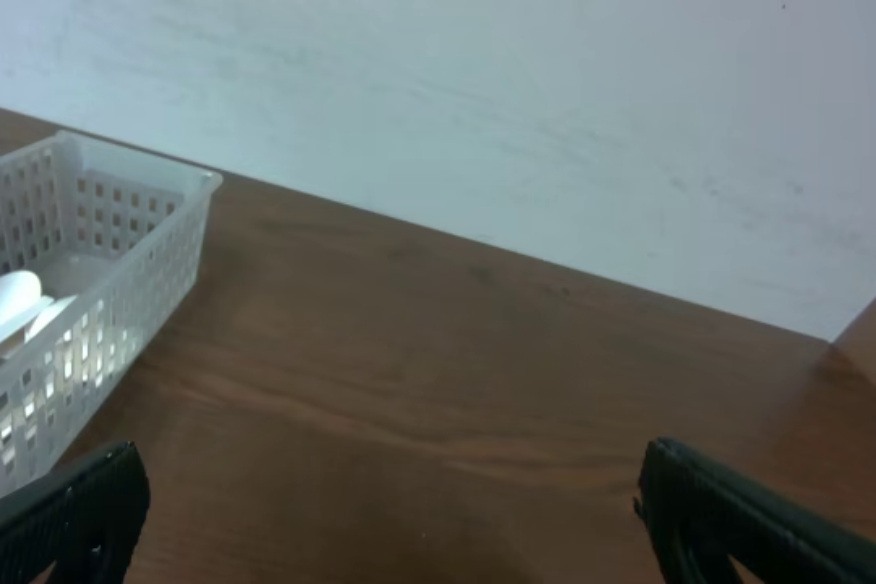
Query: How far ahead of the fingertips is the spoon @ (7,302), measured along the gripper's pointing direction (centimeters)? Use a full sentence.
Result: The axial distance from the jaws to the spoon @ (7,302) is 20.6 centimeters.
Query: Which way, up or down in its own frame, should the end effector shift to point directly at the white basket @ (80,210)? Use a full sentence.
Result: In the gripper's own frame, the vertical direction toward the white basket @ (80,210) is down.
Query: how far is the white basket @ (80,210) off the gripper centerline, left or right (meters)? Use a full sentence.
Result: Measured left/right from the fingertips, the white basket @ (80,210) sits 0.223 meters left.
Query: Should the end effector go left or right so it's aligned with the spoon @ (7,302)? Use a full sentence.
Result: Measured against the claw, the spoon @ (7,302) lies left.
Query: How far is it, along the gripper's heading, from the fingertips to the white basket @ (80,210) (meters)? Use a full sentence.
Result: The approach-axis offset between the TCP and the white basket @ (80,210) is 0.298 meters.
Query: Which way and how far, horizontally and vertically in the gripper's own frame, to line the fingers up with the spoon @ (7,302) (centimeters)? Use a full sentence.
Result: To line the gripper up with the spoon @ (7,302) in its own frame, it should move 22.6 centimeters left and 6.5 centimeters down.
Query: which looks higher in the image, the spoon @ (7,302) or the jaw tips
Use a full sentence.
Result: The spoon @ (7,302) is higher in the image.
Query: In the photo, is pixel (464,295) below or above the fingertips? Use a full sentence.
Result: Pixel (464,295) appears above the fingertips in the photo.
